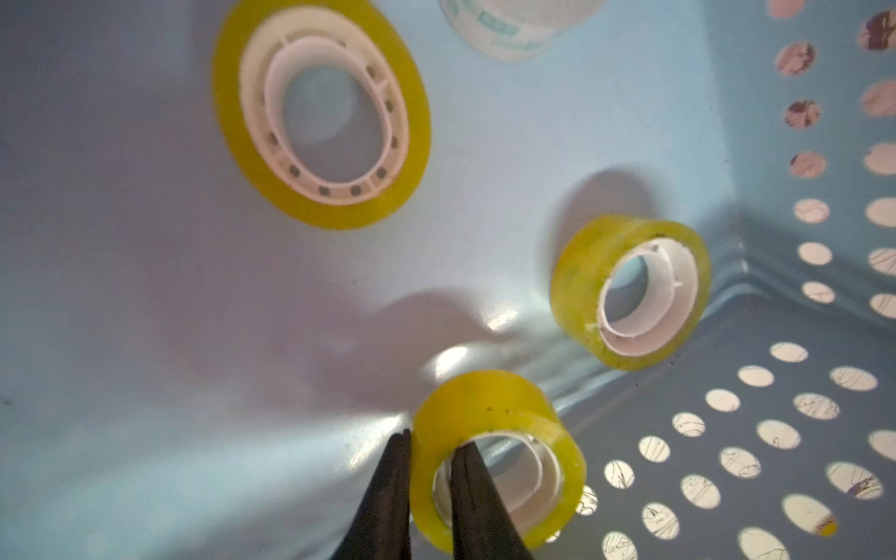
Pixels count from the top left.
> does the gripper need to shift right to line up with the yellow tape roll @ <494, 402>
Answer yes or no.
Yes
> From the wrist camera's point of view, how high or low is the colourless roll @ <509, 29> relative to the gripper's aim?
Jog 103 mm up.
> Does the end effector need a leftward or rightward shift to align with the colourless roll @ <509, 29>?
Right for the colourless roll @ <509, 29>.
